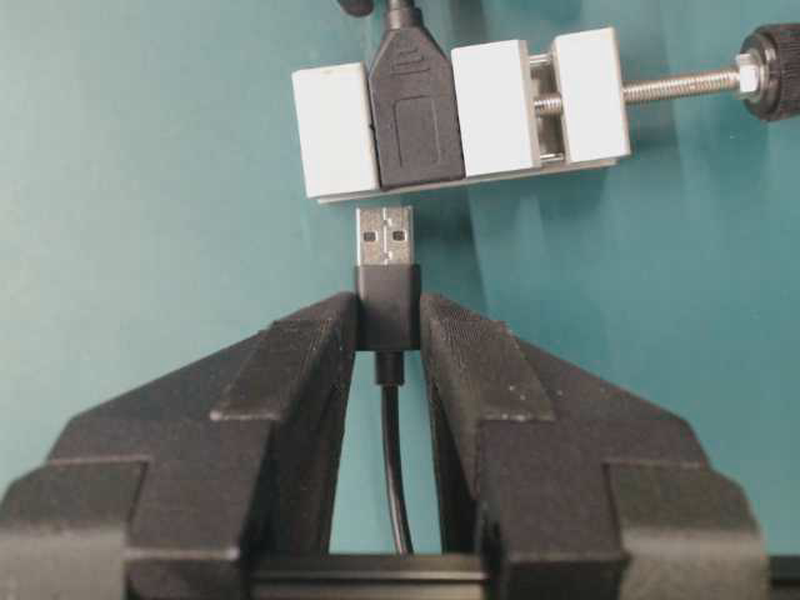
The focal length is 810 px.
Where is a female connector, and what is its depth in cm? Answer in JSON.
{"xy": [420, 106], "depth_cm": 14.8}
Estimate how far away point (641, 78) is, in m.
0.164
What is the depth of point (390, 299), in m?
0.164
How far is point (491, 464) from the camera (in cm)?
7.8
